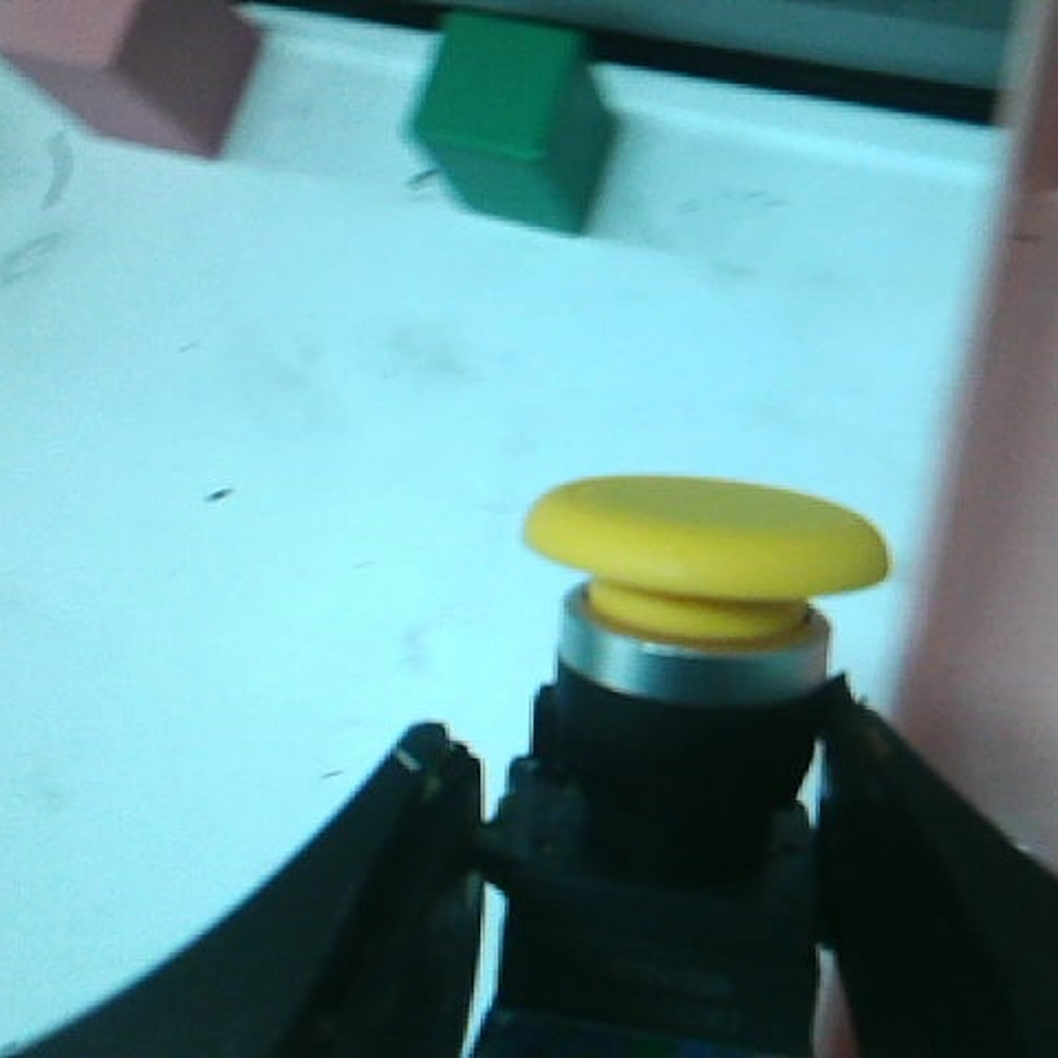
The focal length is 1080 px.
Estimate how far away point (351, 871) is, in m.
0.082
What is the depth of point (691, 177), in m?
0.378
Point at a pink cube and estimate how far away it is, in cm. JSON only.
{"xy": [153, 71], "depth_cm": 38.1}
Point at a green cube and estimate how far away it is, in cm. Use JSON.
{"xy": [514, 126], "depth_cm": 33.9}
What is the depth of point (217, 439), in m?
0.388
